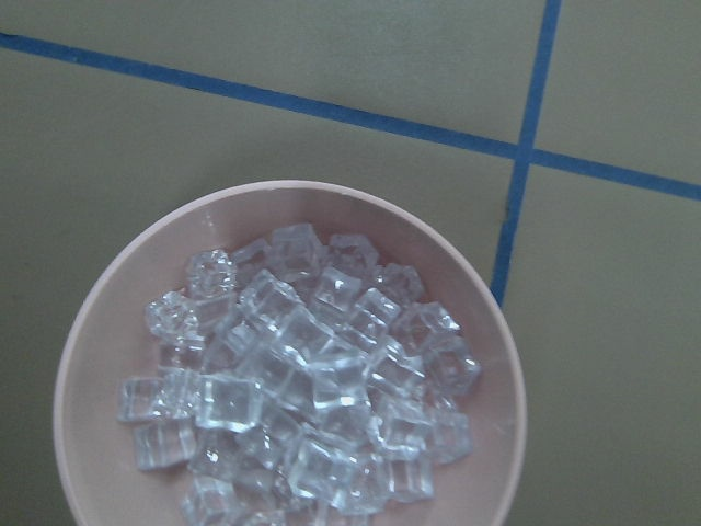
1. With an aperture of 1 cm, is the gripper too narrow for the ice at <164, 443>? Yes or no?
Yes.
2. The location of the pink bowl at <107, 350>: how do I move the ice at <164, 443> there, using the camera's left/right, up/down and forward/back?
Left: 2.0 cm; up: 5.1 cm; back: 1.9 cm.
